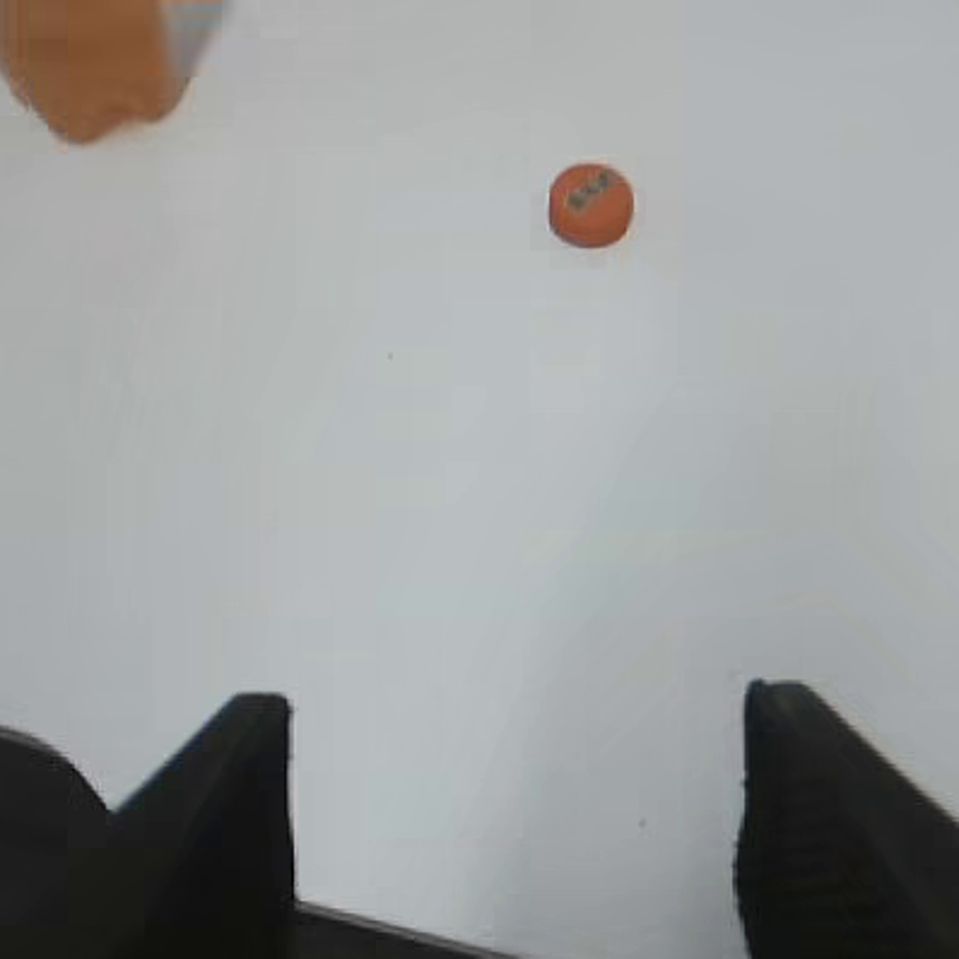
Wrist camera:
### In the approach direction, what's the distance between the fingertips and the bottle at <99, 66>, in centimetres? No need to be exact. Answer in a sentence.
Ignoring sideways offset, the bottle at <99, 66> is ahead of the fingertips along the tool axis by 33cm.

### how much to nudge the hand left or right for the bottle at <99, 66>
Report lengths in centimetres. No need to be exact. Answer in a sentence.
For the fingers to line up with the bottle at <99, 66>, the hand should shift 14cm to the left.

